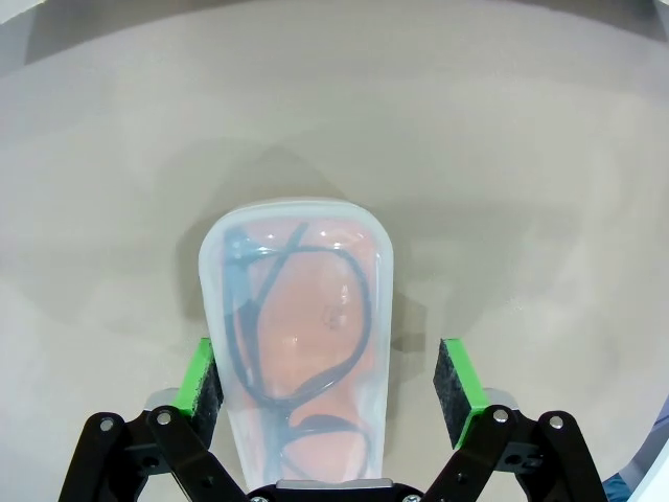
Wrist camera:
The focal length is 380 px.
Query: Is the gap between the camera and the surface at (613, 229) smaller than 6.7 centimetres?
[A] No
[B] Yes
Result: A
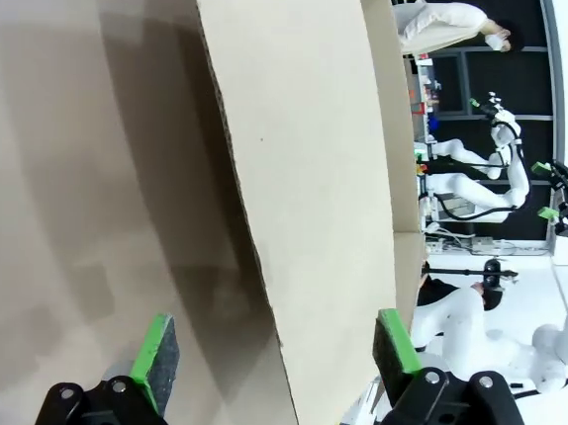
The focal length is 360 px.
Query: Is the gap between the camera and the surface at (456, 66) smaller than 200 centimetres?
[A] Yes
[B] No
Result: B
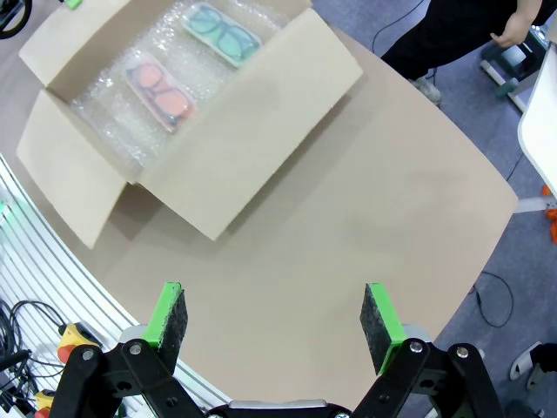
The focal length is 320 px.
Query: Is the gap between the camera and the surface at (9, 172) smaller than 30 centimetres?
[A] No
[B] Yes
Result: A
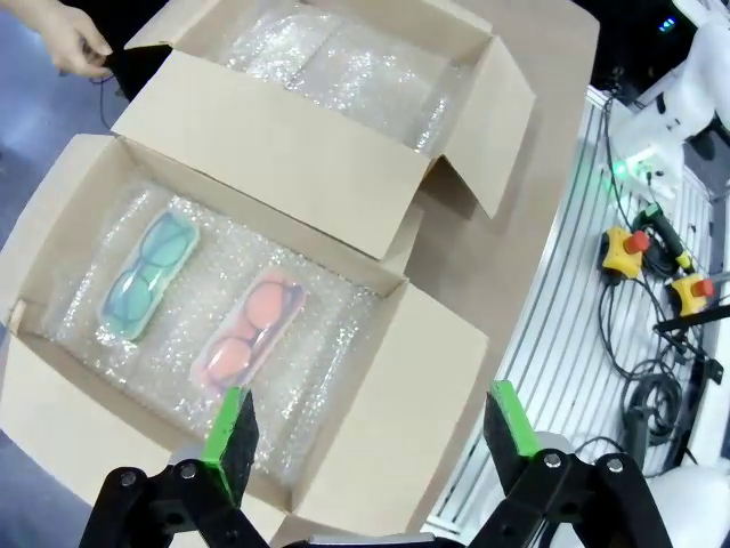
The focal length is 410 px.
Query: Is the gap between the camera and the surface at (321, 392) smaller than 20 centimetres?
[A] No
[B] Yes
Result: A
